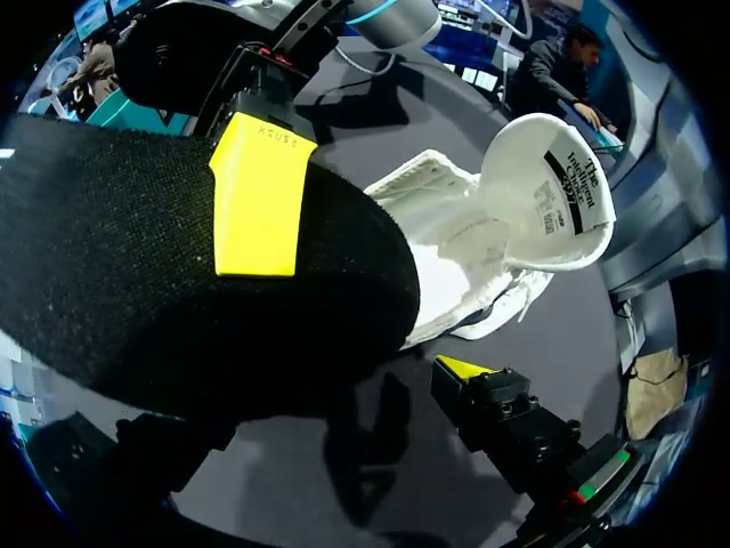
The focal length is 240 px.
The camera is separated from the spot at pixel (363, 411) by 16.8 cm.
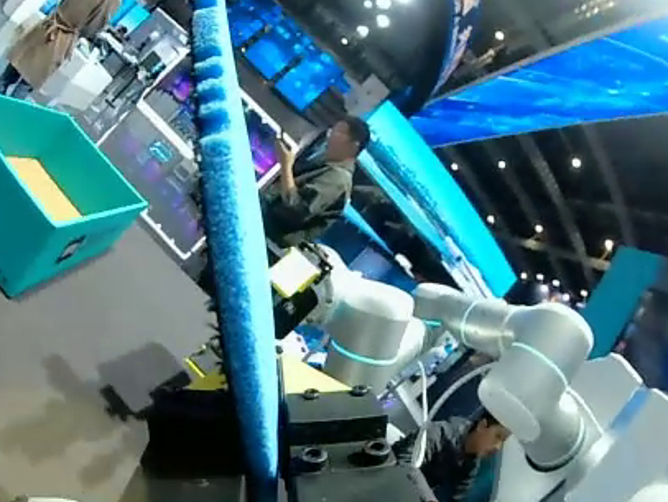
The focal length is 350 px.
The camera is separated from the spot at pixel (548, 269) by 625.4 cm.
